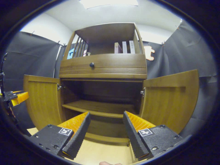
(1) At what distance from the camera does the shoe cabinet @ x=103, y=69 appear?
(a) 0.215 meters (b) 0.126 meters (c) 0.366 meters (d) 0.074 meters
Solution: (c) 0.366 meters
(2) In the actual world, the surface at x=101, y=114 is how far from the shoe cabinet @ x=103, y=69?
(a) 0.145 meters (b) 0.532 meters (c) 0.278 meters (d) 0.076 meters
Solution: (c) 0.278 meters
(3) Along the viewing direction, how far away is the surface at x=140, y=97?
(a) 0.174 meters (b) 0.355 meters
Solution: (b) 0.355 meters
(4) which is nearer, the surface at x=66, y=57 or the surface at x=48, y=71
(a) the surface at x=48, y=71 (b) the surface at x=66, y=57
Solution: (b) the surface at x=66, y=57
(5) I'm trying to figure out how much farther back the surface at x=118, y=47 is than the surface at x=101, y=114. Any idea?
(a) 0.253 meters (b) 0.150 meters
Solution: (a) 0.253 meters
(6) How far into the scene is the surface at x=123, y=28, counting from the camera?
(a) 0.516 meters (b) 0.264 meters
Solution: (a) 0.516 meters
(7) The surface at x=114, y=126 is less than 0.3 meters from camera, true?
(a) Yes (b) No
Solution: (b) No
